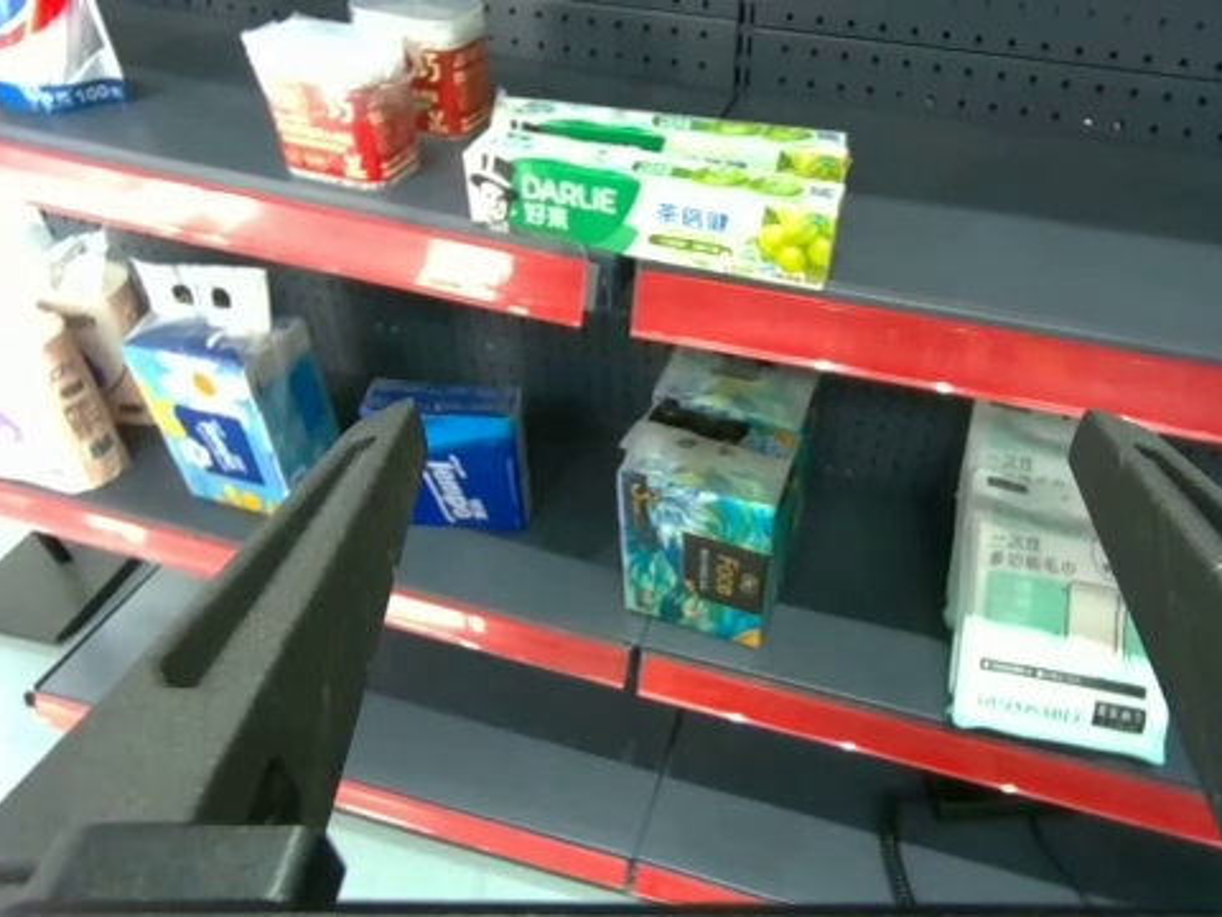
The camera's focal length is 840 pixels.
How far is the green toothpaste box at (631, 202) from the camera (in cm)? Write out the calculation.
Actual size ≈ 21.9 cm
Edges: (466, 173), (834, 238)
Apparent size = sqrt((834 - 466)^2 + (238 - 173)^2) = 374 px
Distance = focal length * actual size / apparent size = 840 * 21.9 / 374 = 49.2 cm
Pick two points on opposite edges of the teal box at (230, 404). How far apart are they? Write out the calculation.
Actual size ≈ 16.7 cm
Edges: (163, 437), (314, 363)
Apparent size = sqrt((314 - 163)^2 + (437 - 363)^2) = 168 px
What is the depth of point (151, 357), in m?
0.767
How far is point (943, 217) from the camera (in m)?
0.555
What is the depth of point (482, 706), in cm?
113.0
